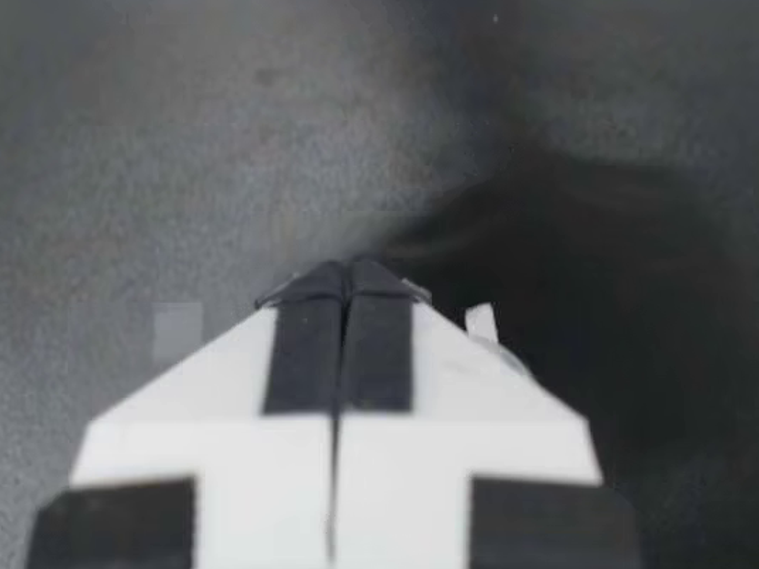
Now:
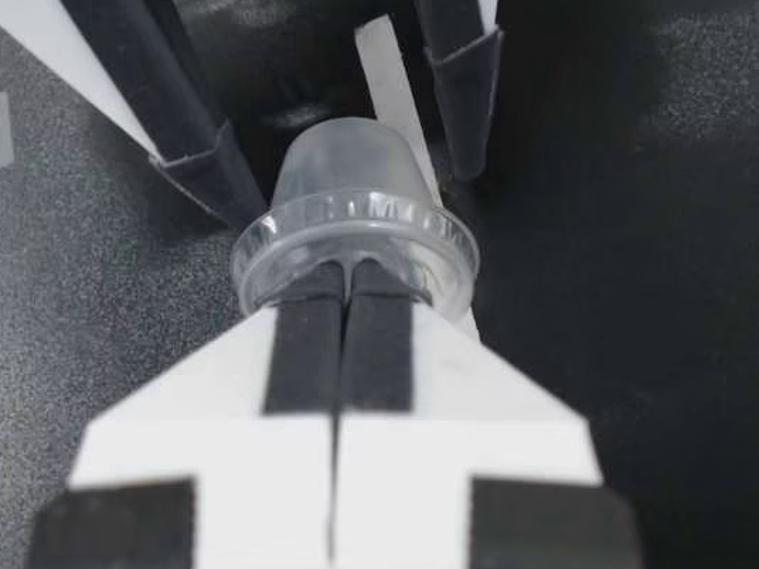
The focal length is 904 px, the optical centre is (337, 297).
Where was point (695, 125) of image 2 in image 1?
[693, 419]
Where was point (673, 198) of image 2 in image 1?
[673, 466]
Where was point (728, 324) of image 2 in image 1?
[703, 559]
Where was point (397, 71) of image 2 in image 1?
[492, 343]
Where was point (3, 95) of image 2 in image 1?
[199, 303]
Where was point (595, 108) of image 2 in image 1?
[627, 395]
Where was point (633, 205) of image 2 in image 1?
[646, 466]
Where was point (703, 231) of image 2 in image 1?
[691, 492]
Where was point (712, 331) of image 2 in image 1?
[692, 562]
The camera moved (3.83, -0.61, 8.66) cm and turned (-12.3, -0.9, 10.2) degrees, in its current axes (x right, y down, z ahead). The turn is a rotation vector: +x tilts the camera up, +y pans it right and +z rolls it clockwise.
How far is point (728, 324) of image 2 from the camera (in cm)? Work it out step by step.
In image 1: (703, 559)
Lens distortion: small
Without the rotation = (703, 559) rotated by (12.3, 0.9, -10.2) degrees = (731, 292)
Shift in y = 292 − 324 = -32 px
Pixels from centre = 292 − 297 = -5 px
Depth = (focal length × move down − pixels from centre × move ahead) ÷ shift = (904 × (-0.61) − (-5) × 8.66) ÷ (-32) = (-551.44 − (-43.3)) ÷ (-32) = -508.14 ÷ (-32) = 15.9 cm
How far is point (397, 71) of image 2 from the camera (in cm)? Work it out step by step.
In image 1: (492, 343)
Lens distortion: small
Without the rotation = (492, 343) rotated by (12.3, 0.9, -10.2) degrees = (497, 118)
Shift in x = 497 − 397 = 100 px
Pixels from centre = 497 − 337 = 160 px
Depth = (focal length × move right − pixels from centre × move ahead) ÷ shift = (904 × 3.83 − 160 × 8.66) ÷ 100 = (3462.32 − 1385.6) ÷ 100 = 2076.72 ÷ 100 = 20.8 cm
